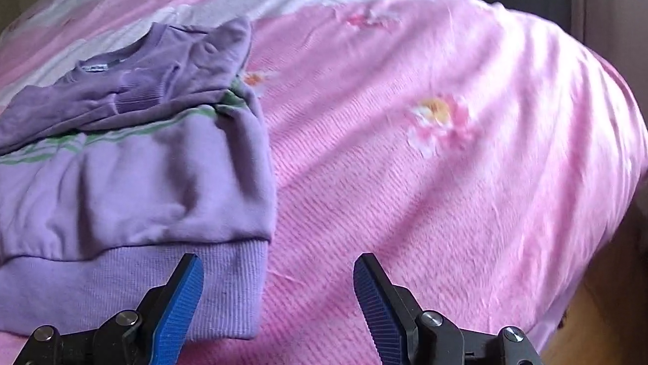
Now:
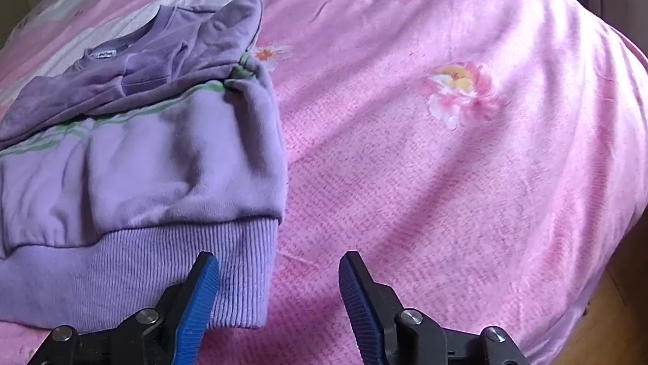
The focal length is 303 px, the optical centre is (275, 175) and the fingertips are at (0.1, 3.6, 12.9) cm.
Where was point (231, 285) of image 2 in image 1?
[227, 300]
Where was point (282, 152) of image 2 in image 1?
[271, 179]
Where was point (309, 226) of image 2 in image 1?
[295, 247]
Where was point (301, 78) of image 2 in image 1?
[288, 105]
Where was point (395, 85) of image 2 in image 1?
[377, 116]
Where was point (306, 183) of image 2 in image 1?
[293, 208]
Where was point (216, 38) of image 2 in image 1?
[207, 60]
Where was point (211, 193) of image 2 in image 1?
[207, 216]
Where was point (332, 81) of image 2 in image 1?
[318, 110]
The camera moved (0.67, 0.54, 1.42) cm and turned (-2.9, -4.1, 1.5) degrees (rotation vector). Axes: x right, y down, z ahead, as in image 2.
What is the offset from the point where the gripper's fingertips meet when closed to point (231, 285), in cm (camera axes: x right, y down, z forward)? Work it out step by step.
In image 1: (227, 300)
Lens distortion: too large to triangulate
Depth ≈ 11.5 cm
Right of the camera ≈ -1.8 cm
Down from the camera ≈ 4.4 cm
From the fingertips = (right, down, depth) − fingertips = (-1.8, 4.4, 11.5) − (0.1, 3.6, 12.9) = (-1.9, 0.8, -1.4) cm
Between the fingers? yes
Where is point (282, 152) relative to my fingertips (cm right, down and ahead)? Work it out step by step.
In image 1: (271, 179)
Lens distortion: small
With the camera's turn undone = (271, 179) rotated by (2.9, 4.1, -1.5) degrees = (293, 163)
Parallax in x = 293 − 282 = 11 px
Pixels from centre = 293 − 275 = 18 px
Depth = (focal length × move right − pixels from centre × move ahead) ÷ parallax = (303 × 0.67 − 18 × 1.42) ÷ 11 = (203.01 − 25.56) ÷ 11 = 177.45 ÷ 11 = 16.1 cm
Right of the camera = (x − centre x) × depth ÷ focal length = (282 − 275) × 16.1 ÷ 303 = 0.4 cm
Down from the camera = (y − centre y) × depth ÷ focal length = (152 − 175) × 16.1 ÷ 303 = -1.2 cm
From the fingertips = (right, down, depth) − fingertips = (0.4, -1.2, 16.1) − (0.1, 3.6, 12.9) = (0.3, -4.8, 3.2) cm
Between the fingers? no
